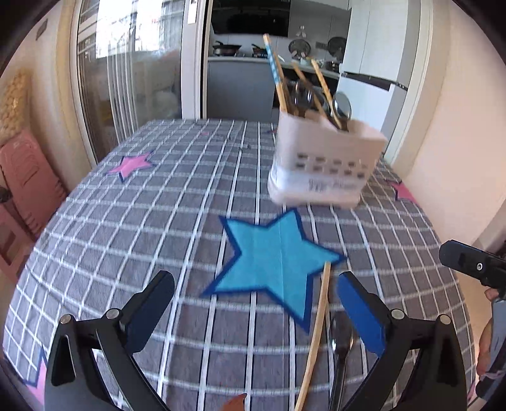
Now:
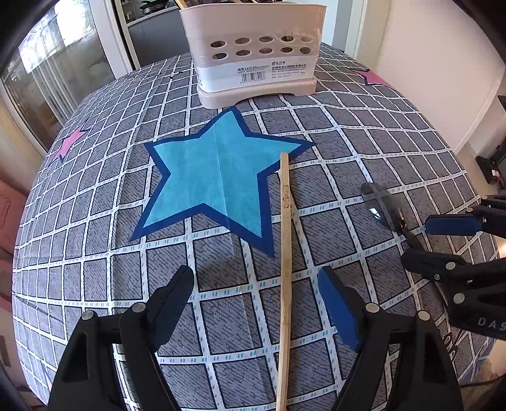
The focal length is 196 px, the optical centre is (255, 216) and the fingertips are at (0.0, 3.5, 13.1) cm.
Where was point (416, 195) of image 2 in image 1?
[410, 303]
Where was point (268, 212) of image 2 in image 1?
[310, 304]
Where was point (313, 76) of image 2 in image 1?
[359, 193]
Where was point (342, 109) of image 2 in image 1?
[373, 227]
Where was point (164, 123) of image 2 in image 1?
[237, 200]
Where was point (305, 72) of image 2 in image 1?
[355, 191]
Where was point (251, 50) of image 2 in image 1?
[324, 168]
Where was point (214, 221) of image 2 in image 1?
[273, 300]
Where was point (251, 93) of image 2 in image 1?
[311, 199]
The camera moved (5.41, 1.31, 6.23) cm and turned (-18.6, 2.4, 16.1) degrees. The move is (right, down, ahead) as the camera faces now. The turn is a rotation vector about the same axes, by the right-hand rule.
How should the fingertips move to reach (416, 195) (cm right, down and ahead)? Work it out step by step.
Same point in image 1: (410, 303)
Lens distortion: too large to triangulate
Estimated depth ≈ 14.3 cm
Right of the camera ≈ 15.9 cm
Down from the camera ≈ -2.0 cm
From the fingertips = (right, down, depth) − fingertips = (15.9, -2.0, 14.3) − (0.0, 3.5, 13.1) = (15.9, -5.5, 1.2) cm
Would closing now pinch that exact spot? no
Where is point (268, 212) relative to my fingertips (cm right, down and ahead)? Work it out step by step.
Same point in image 1: (310, 304)
Lens distortion: too large to triangulate
Estimated depth ≈ 14.0 cm
Right of the camera = (x − centre x) × depth / focal length = (268 − 255) × 14.0 / 196 = 0.9 cm
Down from the camera = (y − centre y) × depth / focal length = (212 − 216) × 14.0 / 196 = -0.3 cm
From the fingertips = (right, down, depth) − fingertips = (0.9, -0.3, 14.0) − (0.0, 3.5, 13.1) = (0.9, -3.8, 0.9) cm
Would closing now pinch that exact spot? no
